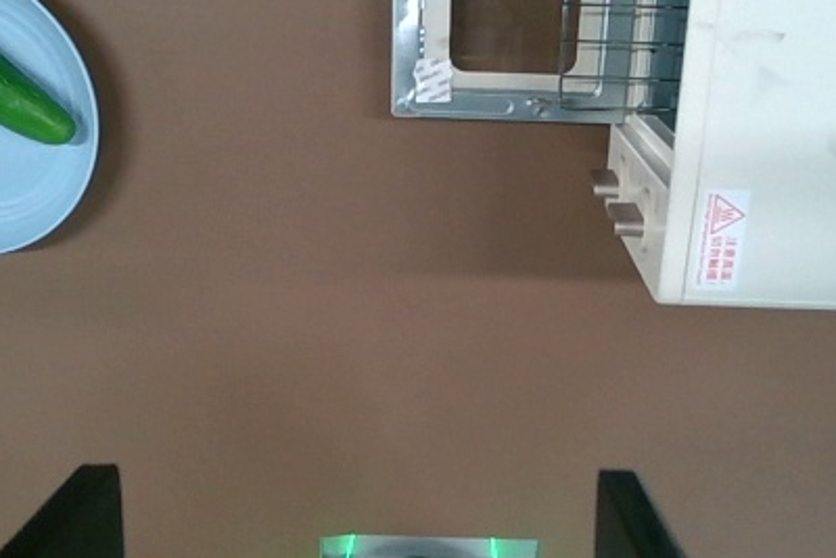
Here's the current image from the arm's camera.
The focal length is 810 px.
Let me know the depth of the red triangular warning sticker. The camera's distance to the red triangular warning sticker comes out to 40.5 centimetres.
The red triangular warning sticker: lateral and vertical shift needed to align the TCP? To center the red triangular warning sticker on the tool axis, the gripper moves 16.2 centimetres to the right and 1.1 centimetres up.
